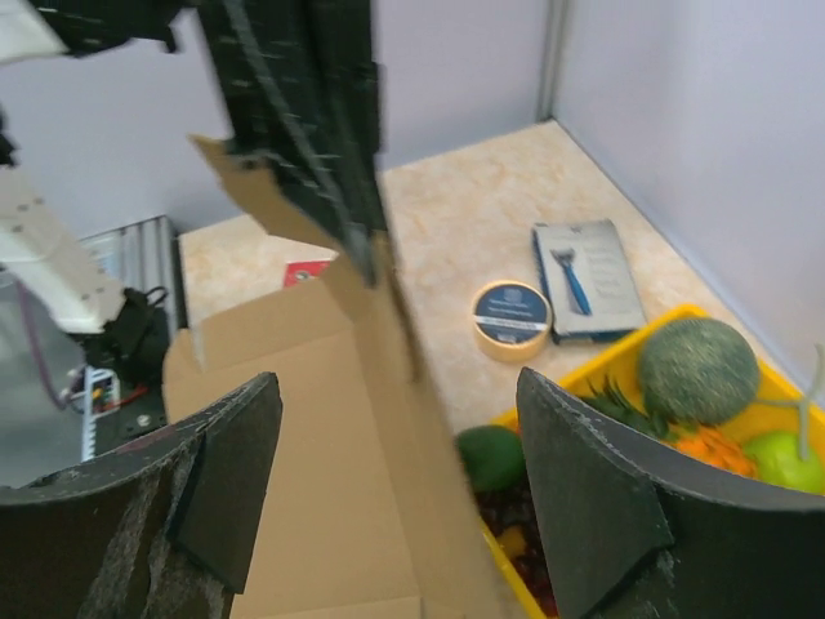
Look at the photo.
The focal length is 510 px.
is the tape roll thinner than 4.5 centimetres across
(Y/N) N
